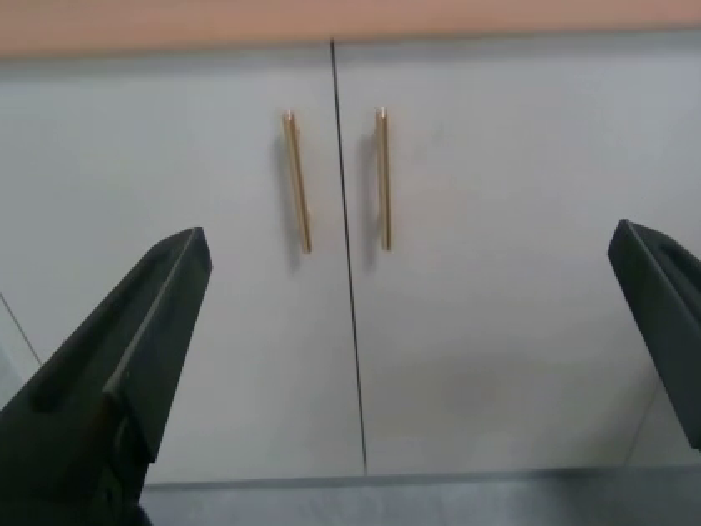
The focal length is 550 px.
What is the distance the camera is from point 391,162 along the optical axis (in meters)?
0.508

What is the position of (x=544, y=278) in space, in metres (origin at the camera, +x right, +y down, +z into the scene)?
(0.213, 0.016, 0.594)

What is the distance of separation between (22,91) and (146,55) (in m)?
0.113

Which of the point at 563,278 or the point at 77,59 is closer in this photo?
the point at 77,59

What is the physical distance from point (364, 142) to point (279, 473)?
1.829 ft

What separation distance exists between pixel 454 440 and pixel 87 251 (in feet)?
1.764

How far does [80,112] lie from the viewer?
48.0 centimetres

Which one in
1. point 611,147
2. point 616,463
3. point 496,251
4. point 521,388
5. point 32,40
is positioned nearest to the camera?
point 32,40

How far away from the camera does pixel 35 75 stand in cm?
46.1

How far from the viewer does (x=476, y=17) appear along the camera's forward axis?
42.1 centimetres

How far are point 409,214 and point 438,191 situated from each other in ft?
0.122

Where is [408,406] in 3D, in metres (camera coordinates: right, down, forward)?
(0.078, 0.192, 0.735)

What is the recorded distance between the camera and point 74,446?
0.240 ft

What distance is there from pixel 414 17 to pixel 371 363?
406 mm

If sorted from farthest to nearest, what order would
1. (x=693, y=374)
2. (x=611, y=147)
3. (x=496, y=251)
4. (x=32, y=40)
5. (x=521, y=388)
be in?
(x=521, y=388)
(x=496, y=251)
(x=611, y=147)
(x=32, y=40)
(x=693, y=374)

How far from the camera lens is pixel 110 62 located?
1.486ft

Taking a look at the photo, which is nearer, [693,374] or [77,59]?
[693,374]

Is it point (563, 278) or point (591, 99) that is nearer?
point (591, 99)

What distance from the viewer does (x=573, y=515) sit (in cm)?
88.1

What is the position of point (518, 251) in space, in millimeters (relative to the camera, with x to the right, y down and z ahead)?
(176, -12, 571)

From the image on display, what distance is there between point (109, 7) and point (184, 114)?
126 millimetres

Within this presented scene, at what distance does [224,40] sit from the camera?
1.422ft

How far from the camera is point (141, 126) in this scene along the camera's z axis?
1.598 feet
